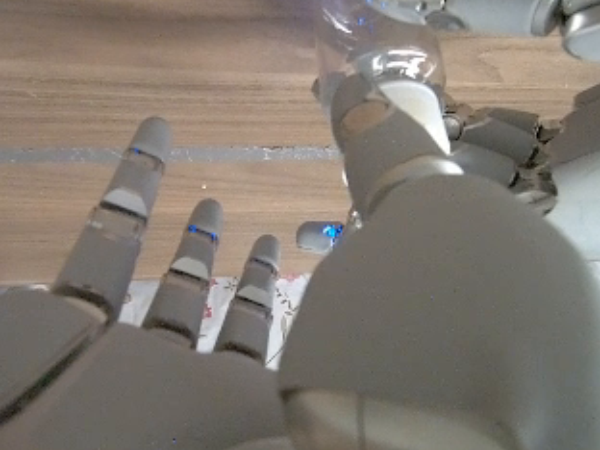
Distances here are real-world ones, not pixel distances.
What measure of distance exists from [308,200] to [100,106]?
0.214 m

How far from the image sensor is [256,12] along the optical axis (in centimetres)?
25.8

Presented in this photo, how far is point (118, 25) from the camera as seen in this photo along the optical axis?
0.251 metres

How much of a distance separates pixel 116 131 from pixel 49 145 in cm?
5.4

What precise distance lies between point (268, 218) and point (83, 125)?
206 mm

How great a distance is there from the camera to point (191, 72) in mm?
286

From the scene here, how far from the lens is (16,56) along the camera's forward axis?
25.6cm

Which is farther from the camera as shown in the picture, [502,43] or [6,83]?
[502,43]

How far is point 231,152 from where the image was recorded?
36.1cm

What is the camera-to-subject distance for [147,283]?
22.00 inches

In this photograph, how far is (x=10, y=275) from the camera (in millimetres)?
494

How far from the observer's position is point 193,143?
13.59 inches

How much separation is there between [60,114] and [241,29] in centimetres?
14.3

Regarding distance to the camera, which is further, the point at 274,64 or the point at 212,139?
the point at 212,139

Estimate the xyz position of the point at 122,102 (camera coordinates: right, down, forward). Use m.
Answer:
(-0.125, -0.078, 0.298)

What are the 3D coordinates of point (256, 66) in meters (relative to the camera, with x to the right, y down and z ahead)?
(-0.030, -0.097, 0.290)

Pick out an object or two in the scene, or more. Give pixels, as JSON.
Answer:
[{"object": "bottle", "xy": [356, 10]}]
